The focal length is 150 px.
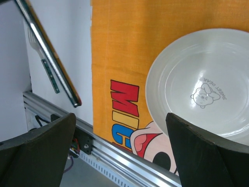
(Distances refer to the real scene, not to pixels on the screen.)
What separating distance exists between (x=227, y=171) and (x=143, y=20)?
0.268m

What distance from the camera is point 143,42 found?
284 millimetres

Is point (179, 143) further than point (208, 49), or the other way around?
point (208, 49)

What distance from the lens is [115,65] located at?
1.093 feet

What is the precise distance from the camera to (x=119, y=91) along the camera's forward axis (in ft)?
1.130

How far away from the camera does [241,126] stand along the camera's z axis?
0.229 metres

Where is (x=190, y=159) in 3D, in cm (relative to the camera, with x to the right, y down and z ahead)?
(4.3, 4.2, 9.9)

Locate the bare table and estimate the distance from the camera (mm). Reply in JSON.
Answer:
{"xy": [78, 46], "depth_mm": 385}

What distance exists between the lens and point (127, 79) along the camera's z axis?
0.323 metres

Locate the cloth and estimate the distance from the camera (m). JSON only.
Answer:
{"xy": [117, 46], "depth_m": 0.318}

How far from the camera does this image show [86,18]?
1.133 feet

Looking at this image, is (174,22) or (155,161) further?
(155,161)

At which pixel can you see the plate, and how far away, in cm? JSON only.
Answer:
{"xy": [198, 86], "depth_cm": 25.0}

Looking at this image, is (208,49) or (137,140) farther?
(137,140)

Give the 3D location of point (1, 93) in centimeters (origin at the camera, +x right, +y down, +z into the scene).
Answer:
(-47.3, -0.4, 57.9)

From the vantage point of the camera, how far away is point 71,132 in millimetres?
139

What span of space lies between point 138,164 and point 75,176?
12.68 inches

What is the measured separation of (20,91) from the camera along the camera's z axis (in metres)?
0.635

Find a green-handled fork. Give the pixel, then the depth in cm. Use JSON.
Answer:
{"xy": [48, 74], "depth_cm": 47.8}

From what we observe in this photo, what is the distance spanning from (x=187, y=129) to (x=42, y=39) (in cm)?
13.7

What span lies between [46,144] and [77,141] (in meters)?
0.430
